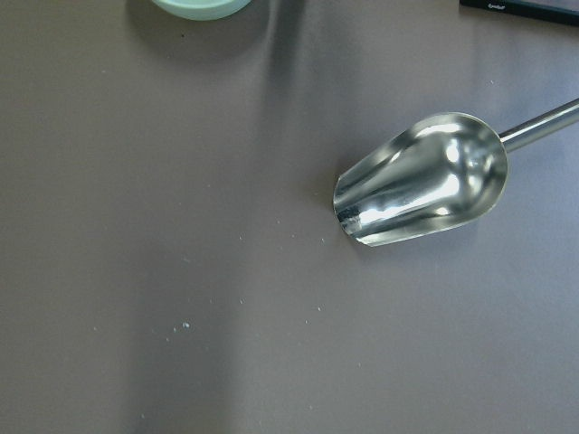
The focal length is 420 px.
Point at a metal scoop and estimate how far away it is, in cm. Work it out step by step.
Location: (437, 176)
Opposite edges: (436, 115), (484, 211)
Size in the image = √((484 − 436)² + (211 − 115)²) = 107 px
True size ≈ 9.2 cm
Distance from the camera = focal length × true size / size in the image = 420 × 9.2 / 107 = 36.1 cm
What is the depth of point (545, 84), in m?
0.405
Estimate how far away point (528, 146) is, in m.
0.399
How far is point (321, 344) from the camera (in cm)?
37.4
